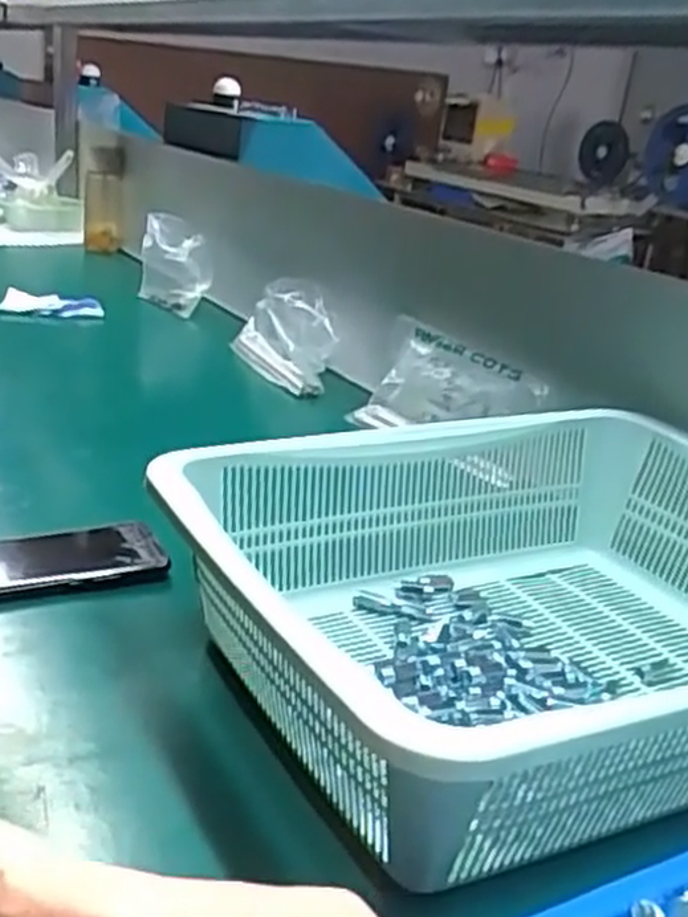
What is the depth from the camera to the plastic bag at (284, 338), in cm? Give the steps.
Opposite edges: (320, 287), (265, 379)
True size across the view ≈ 13.6 cm
Apparent size = √((320 - 265)² + (379 - 287)²) = 107 px
Focal length ≈ 950 px
Depth = focal length · true size / apparent size = 950 · 13.6 / 107 = 120.7 cm
